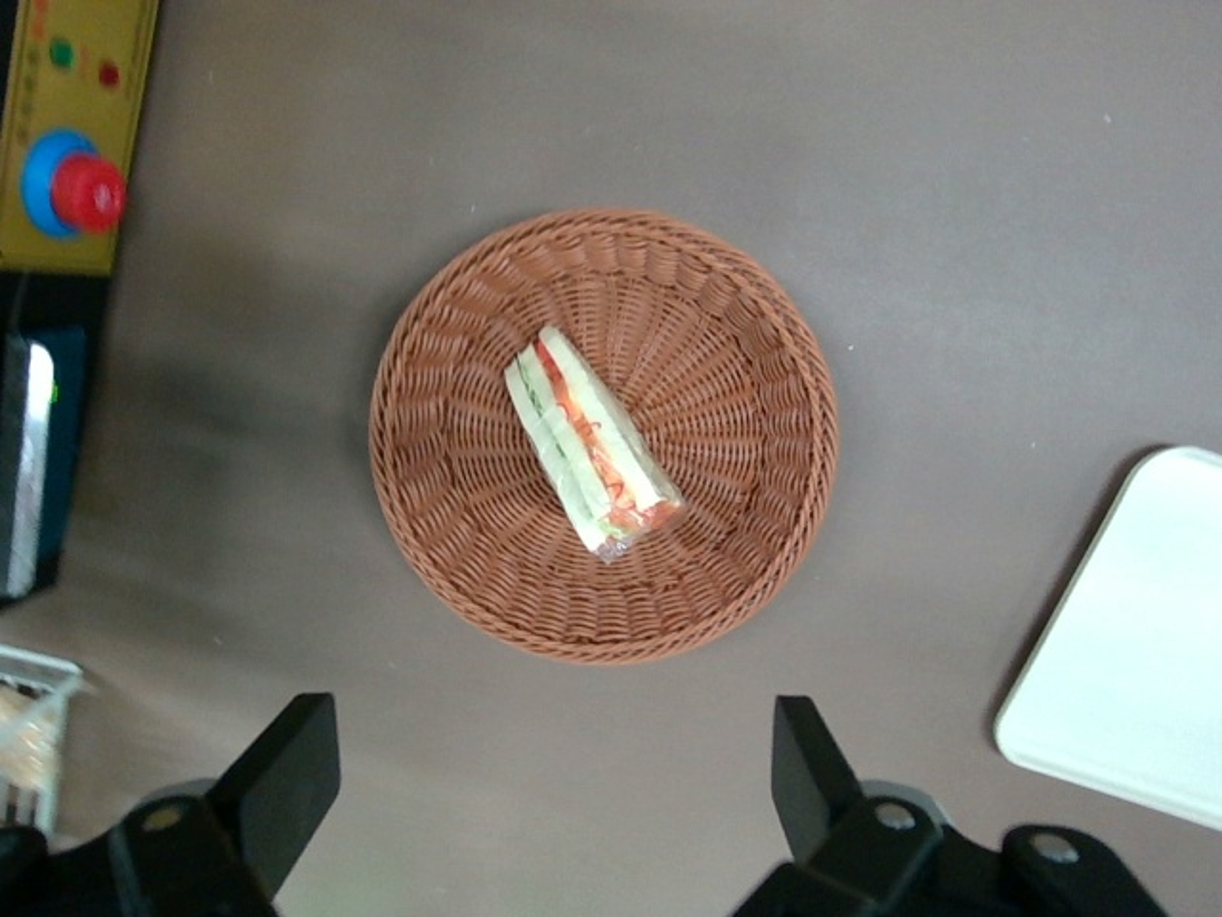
Q: Teleop here, how wide is the round reddish-brown basket at (440, 516) so I can set the jaws? Reply in plain English.
A: Maybe 0.292 m.
Q: Compare the sandwich at (587, 461) with the round reddish-brown basket at (440, 516): which one is closer to the camera? Reply in plain English.
A: The sandwich is closest.
Q: How far from the camera would you say the cream tray at (1144, 631) is? Reply in plain English.
A: The depth is 0.546 m.
Q: Distance of the red stop button at (90, 193) from the lens? Reply in plain English.
A: About 0.404 m.
